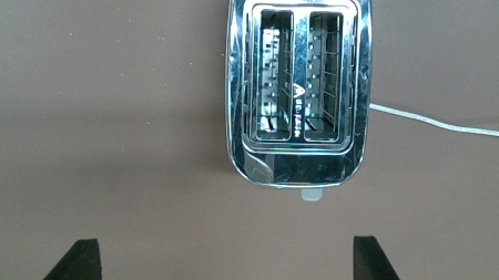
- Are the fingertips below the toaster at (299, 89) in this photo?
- yes
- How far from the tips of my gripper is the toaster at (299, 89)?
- ~0.332 m
